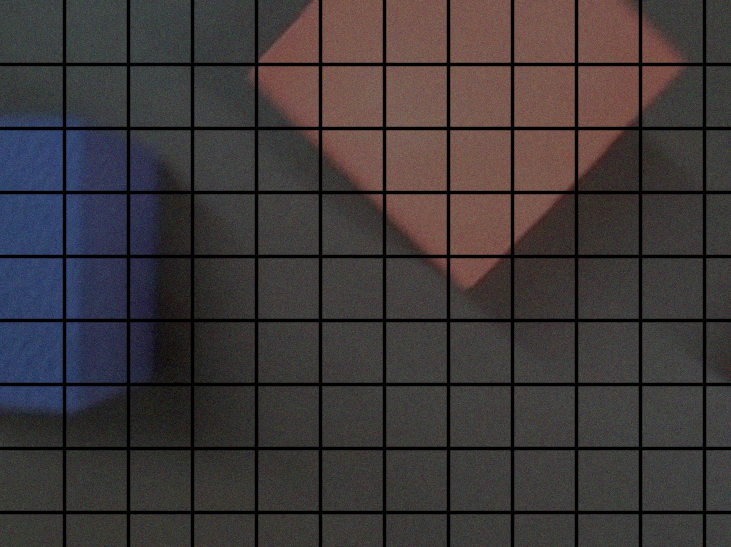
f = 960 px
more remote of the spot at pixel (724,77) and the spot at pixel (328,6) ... The spot at pixel (724,77).
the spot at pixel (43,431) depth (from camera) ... 10 in.
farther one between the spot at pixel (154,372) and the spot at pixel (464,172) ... The spot at pixel (154,372).
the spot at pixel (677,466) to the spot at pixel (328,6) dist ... 6 in.
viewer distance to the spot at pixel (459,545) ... 10 in.
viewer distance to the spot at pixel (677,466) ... 10 in.
